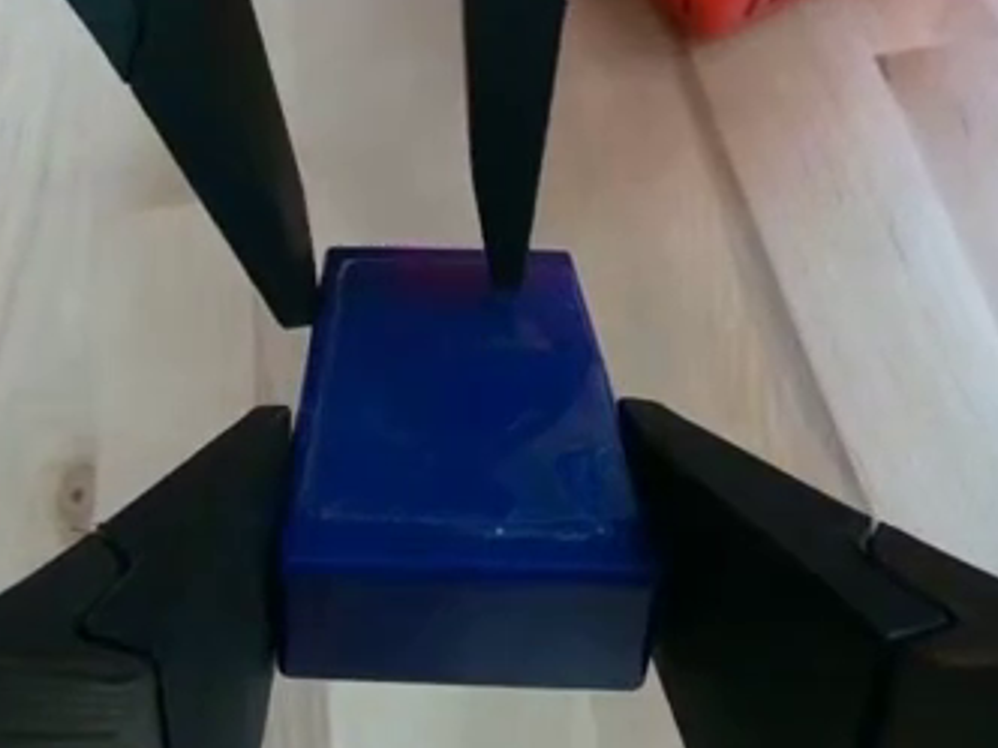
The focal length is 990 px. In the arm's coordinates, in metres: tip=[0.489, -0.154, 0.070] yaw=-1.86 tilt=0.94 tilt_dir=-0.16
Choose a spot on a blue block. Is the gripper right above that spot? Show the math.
Blue block: pixel (467, 557)
Going straight down, the gripper lands at: (473, 456)
Error right in the image ~ 0.000 m
Error up in the image ~ -0.017 m
Image right, in the arm's axes = (cos(yaw), sin(yaw)) = (cos(-1.86), sin(-1.86)) = (-0.285, -0.958)
Image up, in the arm's axes = (-sin(yaw), cos(yaw)) = (0.958, -0.285)
Move = error right * image right + error up * image up = 0.000 * (-0.285, -0.958) + (-0.017) * (0.958, -0.285) = (-0.016, 0.005) m
New position = tip + move = (0.489, -0.154) + (-0.016, 0.005) = (0.473, -0.149) m
Distance to move = sqrt((-0.016)**2 + 0.005**2) = 0.017 m
Lined up (within 0.02 m)? 0.017 < 0.02, so yes
